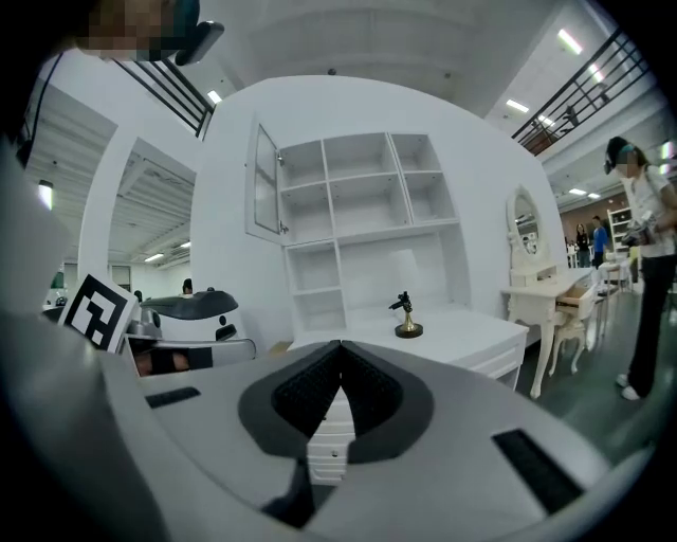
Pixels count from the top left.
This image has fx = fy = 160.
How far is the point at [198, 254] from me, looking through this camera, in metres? ~1.172 metres
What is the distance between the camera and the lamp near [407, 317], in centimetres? ~69.0 centimetres
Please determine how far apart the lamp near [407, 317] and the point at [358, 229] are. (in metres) ~0.640 metres
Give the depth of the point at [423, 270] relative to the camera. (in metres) ~1.017 metres
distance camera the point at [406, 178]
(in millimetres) ~848 millimetres
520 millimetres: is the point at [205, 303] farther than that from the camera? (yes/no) Yes
